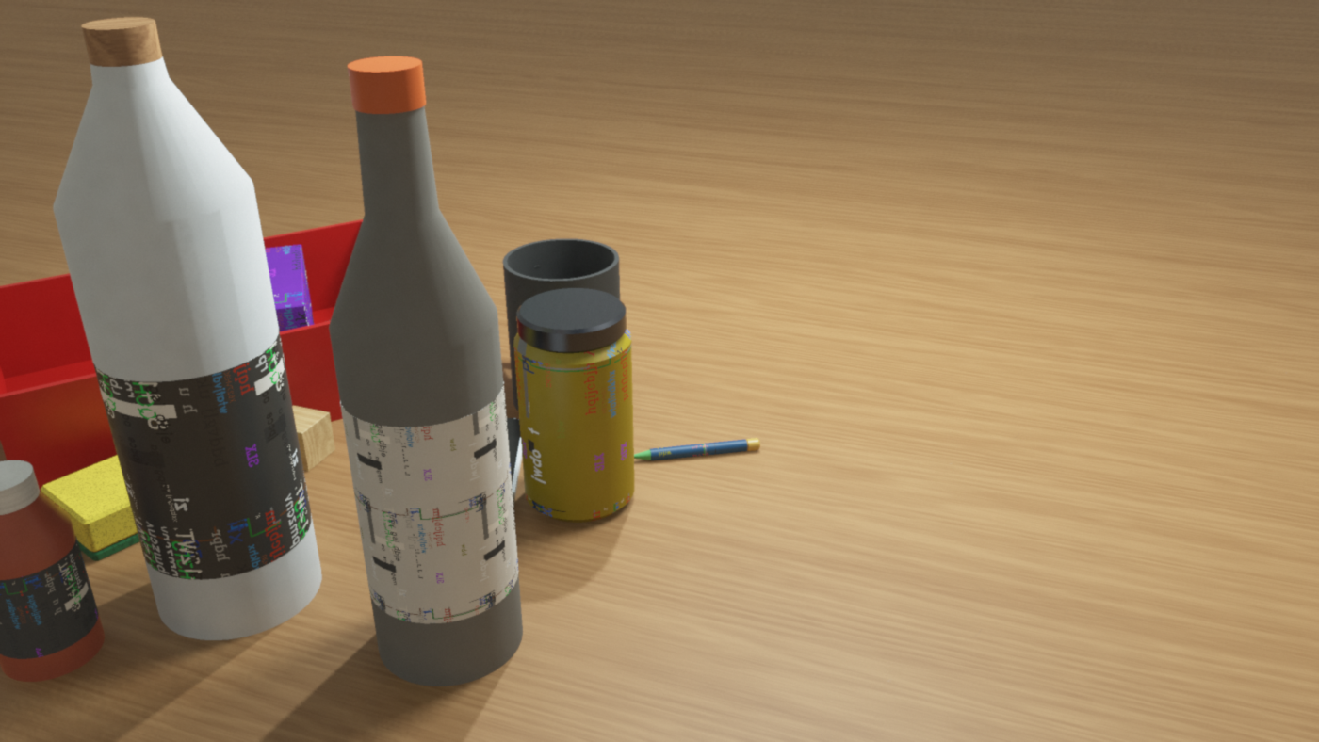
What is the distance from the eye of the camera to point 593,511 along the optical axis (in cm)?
69.0

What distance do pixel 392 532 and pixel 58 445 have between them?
0.320m

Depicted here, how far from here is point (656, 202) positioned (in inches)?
49.02

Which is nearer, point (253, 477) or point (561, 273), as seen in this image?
point (253, 477)

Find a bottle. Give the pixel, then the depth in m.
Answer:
(423, 406), 0.500 m

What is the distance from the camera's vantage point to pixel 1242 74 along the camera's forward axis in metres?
1.778

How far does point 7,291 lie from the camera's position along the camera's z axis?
2.791 feet

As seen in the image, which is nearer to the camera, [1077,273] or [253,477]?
[253,477]

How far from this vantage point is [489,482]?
1.760 feet

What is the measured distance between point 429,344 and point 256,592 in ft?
0.668

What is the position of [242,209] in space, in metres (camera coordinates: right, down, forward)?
(-0.195, -0.076, 0.533)

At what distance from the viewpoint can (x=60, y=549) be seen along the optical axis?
22.13 inches

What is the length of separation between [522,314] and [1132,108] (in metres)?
1.242

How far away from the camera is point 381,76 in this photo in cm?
45.7

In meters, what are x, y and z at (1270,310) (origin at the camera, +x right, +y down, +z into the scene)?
(0.524, -0.052, 0.975)

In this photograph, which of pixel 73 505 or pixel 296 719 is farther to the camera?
pixel 73 505

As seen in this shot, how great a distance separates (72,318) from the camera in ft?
2.894

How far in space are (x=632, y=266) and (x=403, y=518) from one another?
583 millimetres
